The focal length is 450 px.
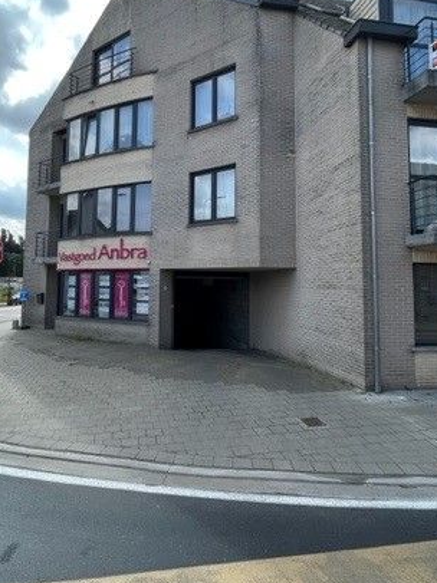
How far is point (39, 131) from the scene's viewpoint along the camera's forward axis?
20.1 metres

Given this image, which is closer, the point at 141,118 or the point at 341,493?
the point at 341,493

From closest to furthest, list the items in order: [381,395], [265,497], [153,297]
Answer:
[265,497], [381,395], [153,297]

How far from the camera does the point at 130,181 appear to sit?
50.3ft

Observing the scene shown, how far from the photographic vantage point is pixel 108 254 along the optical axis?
1568cm

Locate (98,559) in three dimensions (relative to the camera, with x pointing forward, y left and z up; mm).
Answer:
(3752, 979, -2140)

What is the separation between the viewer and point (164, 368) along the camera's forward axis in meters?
11.3

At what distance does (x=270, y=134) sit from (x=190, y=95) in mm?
3528

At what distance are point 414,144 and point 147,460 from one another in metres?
8.50

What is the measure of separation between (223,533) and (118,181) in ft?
43.8

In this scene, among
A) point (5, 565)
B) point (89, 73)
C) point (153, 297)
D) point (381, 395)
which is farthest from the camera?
point (89, 73)

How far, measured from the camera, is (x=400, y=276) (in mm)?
9683

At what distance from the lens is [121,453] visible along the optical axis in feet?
19.8

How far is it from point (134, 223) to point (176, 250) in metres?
2.40

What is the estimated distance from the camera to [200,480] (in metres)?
5.39

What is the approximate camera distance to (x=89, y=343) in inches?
594

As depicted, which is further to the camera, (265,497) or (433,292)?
(433,292)

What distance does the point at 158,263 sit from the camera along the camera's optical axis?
1446 centimetres

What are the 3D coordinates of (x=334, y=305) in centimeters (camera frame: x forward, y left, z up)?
(1053, -257, -27)

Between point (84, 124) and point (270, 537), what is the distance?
1650 cm

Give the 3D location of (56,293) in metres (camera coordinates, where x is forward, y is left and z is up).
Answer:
(19.84, 7.29, -0.07)

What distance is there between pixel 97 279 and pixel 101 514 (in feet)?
41.1

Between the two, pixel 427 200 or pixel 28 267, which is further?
pixel 28 267
